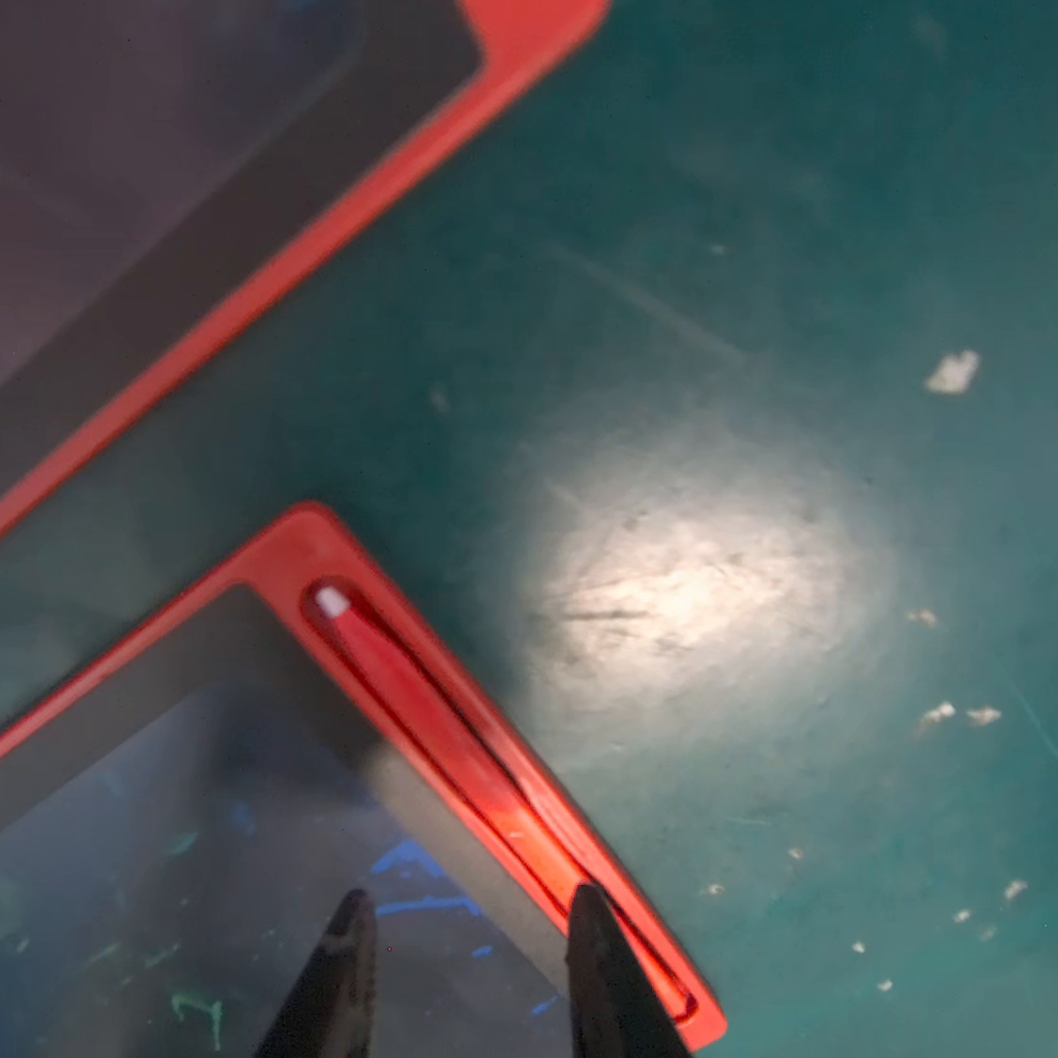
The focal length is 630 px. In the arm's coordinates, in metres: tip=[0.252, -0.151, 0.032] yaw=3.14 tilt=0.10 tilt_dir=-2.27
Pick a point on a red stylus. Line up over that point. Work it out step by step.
Red stylus: at (429, 711)
Where the gripper would land: (466, 811)
Offset right in the image ≈ -0.006 m
Offset up in the image ≈ 0.020 m
Image right, in the arm's axes = (cos(yaw), sin(yaw)) = (cos(3.14), sin(3.14)) = (-1.000, 0.002)
Image up, in the arm's axes = (-sin(yaw), cos(yaw)) = (-0.002, -1.000)
Move = offset right * image right + offset up * image up = -0.006 * (-1.000, 0.002) + 0.020 * (-0.002, -1.000) = (0.006, -0.020) m
Target = tip + move = (0.252, -0.151) + (0.006, -0.020) = (0.258, -0.171) m
Distance to move = sqrt(0.006^2 + (-0.020)^2) = 0.021 m
Lined up already (within 0.02 m)? 0.021 >= 0.02, so no
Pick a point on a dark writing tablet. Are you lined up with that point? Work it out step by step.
Dark writing tablet: at (50, 888)
Where the gripper would land: (466, 811)
Offset right in the image ≈ -0.074 m
Offset up in the image ≈ -0.011 m
Image right, in the arm's axes = (cos(yaw), sin(yaw)) = (cos(3.14), sin(3.14)) = (-1.000, 0.002)
Image up, in the arm's axes = (-sin(yaw), cos(yaw)) = (-0.002, -1.000)
Move = offset right * image right + offset up * image up = -0.074 * (-1.000, 0.002) + (-0.011) * (-0.002, -1.000) = (0.074, 0.011) m
Target = tip + move = (0.252, -0.151) + (0.074, 0.011) = (0.326, -0.140) m
Distance to move = sqrt(0.074^2 + 0.011^2) = 0.075 m
Lined up (within 0.02 m)? 0.075 >= 0.02, so no
